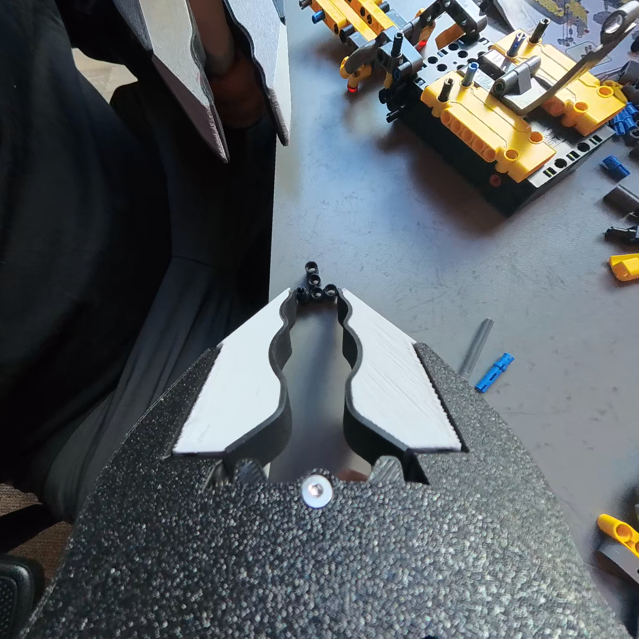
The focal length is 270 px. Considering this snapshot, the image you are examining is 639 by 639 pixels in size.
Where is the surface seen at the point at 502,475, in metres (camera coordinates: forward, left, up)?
(0.058, -0.040, -0.034)

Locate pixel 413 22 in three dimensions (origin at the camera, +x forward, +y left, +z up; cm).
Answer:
(17.8, -6.2, 19.8)

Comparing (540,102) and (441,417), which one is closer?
(441,417)

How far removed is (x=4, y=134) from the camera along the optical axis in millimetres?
151

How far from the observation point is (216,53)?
18.3 cm

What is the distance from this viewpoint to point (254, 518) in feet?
0.156

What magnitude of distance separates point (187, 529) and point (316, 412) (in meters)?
0.099

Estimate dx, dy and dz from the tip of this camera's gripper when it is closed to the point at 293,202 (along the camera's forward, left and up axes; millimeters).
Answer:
(23, 17, 63)

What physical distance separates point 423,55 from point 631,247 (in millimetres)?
189

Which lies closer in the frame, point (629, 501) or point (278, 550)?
point (278, 550)

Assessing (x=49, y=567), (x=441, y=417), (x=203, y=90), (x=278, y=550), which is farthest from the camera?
(x=49, y=567)

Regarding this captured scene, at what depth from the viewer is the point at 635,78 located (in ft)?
0.549

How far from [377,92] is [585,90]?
119mm

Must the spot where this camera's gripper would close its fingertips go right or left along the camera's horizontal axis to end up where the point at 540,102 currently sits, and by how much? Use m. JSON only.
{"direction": "right", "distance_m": 0.104}

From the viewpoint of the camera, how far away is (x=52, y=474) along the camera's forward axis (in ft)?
0.686

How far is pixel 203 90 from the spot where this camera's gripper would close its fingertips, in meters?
0.129

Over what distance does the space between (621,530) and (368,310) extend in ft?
0.469

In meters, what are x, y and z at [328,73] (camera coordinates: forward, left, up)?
(0.201, -0.007, 0.185)

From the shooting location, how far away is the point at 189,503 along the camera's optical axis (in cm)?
5.0

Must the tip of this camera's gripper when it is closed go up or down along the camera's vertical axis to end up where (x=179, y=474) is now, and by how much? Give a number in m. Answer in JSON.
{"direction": "down", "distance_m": 0.047}

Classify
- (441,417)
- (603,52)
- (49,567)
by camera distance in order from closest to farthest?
(441,417) < (603,52) < (49,567)

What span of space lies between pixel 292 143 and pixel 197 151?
134mm

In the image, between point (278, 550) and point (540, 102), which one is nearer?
point (278, 550)

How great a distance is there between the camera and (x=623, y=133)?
0.532ft

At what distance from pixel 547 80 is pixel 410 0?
15.6 centimetres

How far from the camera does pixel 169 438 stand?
0.065m

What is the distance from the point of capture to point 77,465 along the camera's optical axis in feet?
0.673
